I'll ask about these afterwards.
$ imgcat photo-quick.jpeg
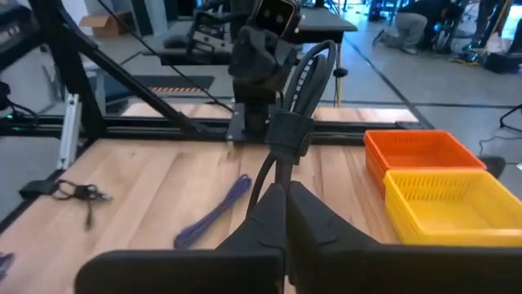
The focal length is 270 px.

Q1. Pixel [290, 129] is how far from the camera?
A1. 11.7 cm.

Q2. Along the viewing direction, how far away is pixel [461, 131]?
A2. 226.9 cm.

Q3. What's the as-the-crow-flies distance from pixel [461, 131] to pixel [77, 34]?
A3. 275.1 cm.

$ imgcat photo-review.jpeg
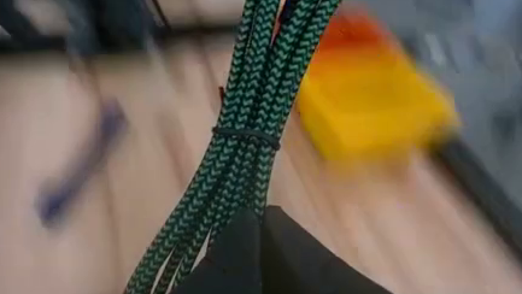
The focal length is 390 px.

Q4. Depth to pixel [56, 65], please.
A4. 52.3 cm.

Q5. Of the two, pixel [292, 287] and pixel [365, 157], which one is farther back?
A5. Pixel [365, 157].

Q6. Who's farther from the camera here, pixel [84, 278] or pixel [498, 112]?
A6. Pixel [498, 112].

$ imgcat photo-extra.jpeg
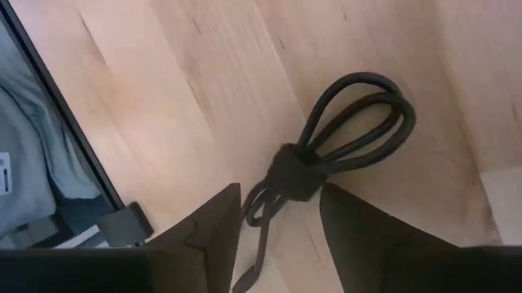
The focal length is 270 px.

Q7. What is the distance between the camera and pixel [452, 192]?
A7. 8.7 cm.

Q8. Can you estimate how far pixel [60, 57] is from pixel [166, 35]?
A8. 9.2 cm.

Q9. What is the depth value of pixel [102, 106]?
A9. 16.0 cm.

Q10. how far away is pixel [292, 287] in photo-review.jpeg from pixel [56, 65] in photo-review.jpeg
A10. 55.7 cm.

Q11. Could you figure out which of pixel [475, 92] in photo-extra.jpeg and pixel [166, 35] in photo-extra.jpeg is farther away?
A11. Pixel [166, 35] in photo-extra.jpeg.

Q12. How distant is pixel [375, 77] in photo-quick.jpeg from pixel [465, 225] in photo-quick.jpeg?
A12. 329.4 cm.

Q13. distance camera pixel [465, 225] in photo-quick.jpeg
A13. 38.5 cm.

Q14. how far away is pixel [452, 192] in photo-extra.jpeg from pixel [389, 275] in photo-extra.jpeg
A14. 4.5 cm.

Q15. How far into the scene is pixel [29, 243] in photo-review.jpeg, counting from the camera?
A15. 34.5 cm.

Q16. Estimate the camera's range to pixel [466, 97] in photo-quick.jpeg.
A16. 279.5 cm.

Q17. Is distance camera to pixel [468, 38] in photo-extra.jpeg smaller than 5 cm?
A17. No.

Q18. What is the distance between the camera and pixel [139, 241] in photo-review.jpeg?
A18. 36.7 cm.

